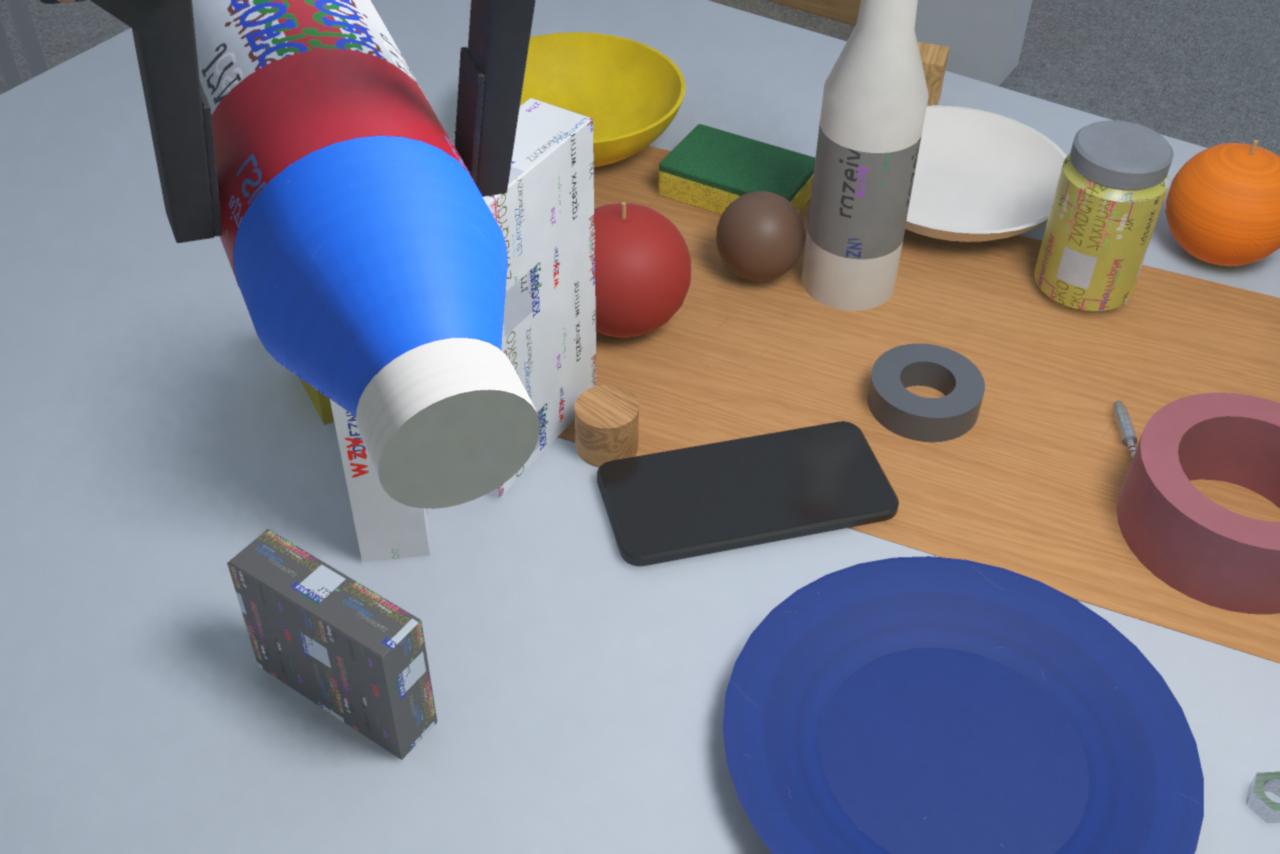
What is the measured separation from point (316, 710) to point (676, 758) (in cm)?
16.9

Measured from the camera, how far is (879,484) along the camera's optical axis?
0.728 meters

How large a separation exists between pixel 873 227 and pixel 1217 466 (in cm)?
23.6

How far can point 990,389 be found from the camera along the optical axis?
798mm

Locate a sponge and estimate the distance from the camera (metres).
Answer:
[732, 170], 0.918 metres

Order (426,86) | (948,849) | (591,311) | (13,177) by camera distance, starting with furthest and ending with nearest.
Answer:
(426,86) > (13,177) > (591,311) > (948,849)

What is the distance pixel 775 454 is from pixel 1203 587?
228 millimetres

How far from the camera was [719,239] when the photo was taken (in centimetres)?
85.0

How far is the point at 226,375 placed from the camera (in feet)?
2.624

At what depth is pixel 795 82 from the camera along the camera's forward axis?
41.71 inches

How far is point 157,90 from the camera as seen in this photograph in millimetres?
238

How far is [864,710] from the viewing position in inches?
24.74

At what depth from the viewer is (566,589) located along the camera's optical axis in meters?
0.684

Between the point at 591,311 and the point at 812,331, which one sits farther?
the point at 812,331

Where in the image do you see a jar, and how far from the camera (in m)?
[1103, 215], 0.797 m

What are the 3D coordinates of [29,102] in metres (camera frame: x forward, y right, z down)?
(1.024, -0.464, -0.246)

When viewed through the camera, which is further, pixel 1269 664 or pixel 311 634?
pixel 1269 664

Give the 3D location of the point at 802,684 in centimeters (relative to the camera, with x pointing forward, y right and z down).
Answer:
(63.2, 7.6, 12.1)

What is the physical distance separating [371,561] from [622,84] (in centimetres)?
47.6
